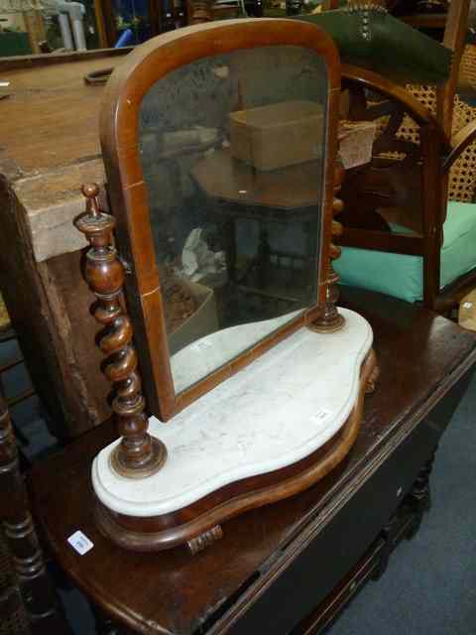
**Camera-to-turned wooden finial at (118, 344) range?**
107.6 centimeters.

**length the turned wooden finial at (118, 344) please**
42.3 centimeters.

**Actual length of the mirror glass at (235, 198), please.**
49.6 centimeters.

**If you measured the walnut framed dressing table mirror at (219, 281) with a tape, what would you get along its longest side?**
79.4 centimeters.

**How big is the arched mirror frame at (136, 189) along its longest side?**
52.8 centimeters.

